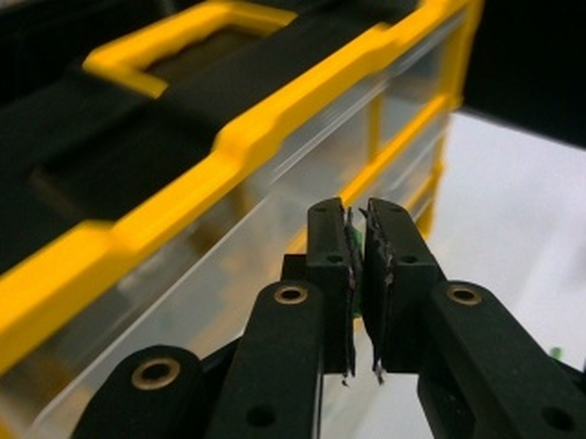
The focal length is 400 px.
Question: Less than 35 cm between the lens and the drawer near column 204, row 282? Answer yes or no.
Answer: yes

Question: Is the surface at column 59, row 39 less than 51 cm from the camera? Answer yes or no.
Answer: no

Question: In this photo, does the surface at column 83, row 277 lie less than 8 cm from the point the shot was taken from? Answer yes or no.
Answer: no

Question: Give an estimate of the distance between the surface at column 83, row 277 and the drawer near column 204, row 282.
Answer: 5.0 cm

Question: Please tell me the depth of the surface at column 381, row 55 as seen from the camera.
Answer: 22.5 cm

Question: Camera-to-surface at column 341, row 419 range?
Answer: 37.2 cm

